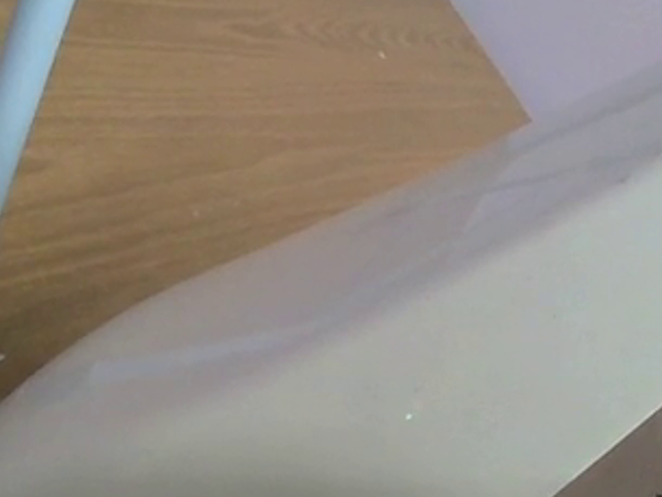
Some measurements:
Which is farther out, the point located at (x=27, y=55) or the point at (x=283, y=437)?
The point located at (x=27, y=55).
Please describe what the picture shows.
The picture shows a large pale object with a smooth, glossy, curved edge lying across a brown surface, with a light blue bar at the upper left and a flat lavender area at the upper right.
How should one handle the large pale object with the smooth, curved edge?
It should be held gently and moved slowly, so that its smooth surface is not scratched or bent.
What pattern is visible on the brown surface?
A wood-grain pattern.
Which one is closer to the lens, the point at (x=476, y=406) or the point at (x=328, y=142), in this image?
The point at (x=476, y=406).
